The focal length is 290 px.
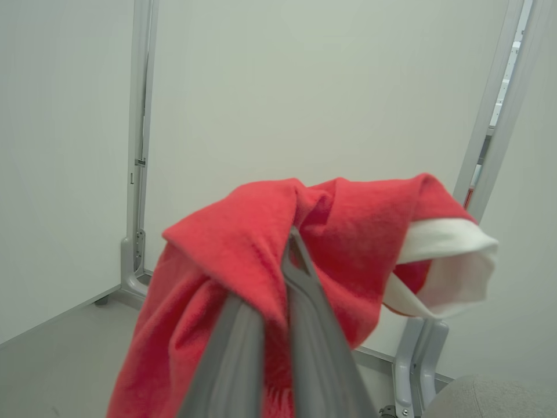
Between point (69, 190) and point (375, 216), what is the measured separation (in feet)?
2.737

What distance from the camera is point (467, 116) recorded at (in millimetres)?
704

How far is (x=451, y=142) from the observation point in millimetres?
723

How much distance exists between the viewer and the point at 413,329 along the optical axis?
813 millimetres

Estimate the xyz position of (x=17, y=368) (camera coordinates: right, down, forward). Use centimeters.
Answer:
(-66.9, 41.1, 66.7)

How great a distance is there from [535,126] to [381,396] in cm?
78.7

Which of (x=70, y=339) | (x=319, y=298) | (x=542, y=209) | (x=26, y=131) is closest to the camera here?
(x=319, y=298)

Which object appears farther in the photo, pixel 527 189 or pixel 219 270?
pixel 527 189

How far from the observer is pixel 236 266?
82 mm

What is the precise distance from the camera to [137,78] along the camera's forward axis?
833 mm

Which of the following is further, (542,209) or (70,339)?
(70,339)

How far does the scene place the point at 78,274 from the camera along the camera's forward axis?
0.785m

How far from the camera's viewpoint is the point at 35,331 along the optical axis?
692 millimetres

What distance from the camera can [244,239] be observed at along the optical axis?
8.8 centimetres

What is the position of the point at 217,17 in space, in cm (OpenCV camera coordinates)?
(-18.2, -57.5, 83.0)

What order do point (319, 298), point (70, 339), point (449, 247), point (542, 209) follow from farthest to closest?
point (70, 339)
point (542, 209)
point (449, 247)
point (319, 298)

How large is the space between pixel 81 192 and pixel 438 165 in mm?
946

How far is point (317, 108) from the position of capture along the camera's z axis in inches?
31.51

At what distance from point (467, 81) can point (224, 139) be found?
669 millimetres

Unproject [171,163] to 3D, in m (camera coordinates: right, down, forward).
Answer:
(-0.373, -0.158, 0.970)

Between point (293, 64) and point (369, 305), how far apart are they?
815 mm

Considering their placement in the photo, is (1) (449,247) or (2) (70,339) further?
(2) (70,339)

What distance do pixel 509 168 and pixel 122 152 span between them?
1.042 metres
